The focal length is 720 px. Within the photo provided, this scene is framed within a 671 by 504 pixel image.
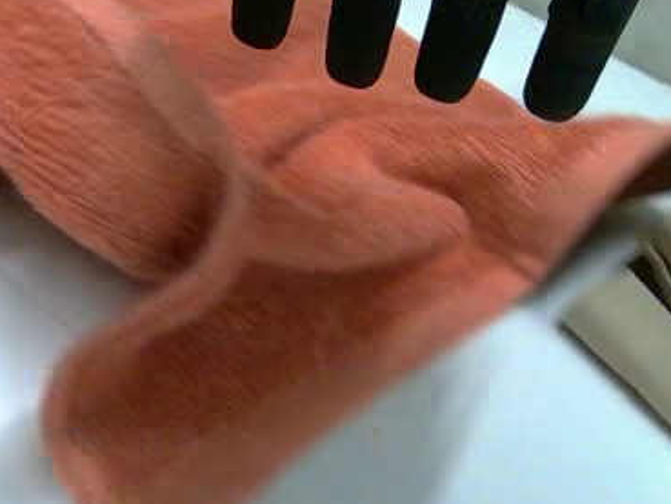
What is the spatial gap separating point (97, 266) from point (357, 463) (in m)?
0.094

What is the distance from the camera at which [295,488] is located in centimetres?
18.1

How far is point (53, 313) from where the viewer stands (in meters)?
0.192

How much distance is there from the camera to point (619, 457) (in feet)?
0.785

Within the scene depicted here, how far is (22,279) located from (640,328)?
0.206m

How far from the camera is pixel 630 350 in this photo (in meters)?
0.258

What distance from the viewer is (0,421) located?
0.531ft

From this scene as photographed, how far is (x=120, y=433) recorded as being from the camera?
0.165 meters

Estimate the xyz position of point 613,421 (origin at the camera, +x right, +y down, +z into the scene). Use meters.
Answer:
(0.093, 0.057, 0.252)

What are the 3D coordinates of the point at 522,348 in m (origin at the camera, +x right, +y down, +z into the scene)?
(0.066, 0.034, 0.263)

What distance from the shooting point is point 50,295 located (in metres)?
0.196

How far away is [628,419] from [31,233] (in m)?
0.207

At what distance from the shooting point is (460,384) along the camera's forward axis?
0.236 metres

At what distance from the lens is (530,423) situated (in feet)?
0.772

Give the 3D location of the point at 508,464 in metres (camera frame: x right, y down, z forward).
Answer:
(0.051, 0.063, 0.218)
